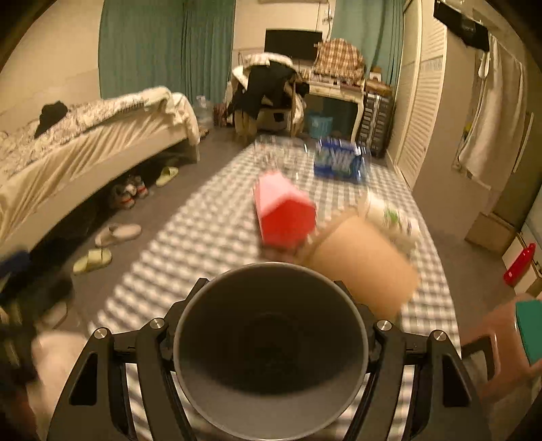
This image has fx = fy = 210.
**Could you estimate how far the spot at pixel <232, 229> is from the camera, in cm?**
26.0 centimetres

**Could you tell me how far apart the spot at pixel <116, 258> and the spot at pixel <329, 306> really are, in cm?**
106.2 centimetres

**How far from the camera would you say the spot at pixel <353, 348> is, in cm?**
6.9 centimetres

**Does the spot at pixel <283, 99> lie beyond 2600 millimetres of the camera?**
no

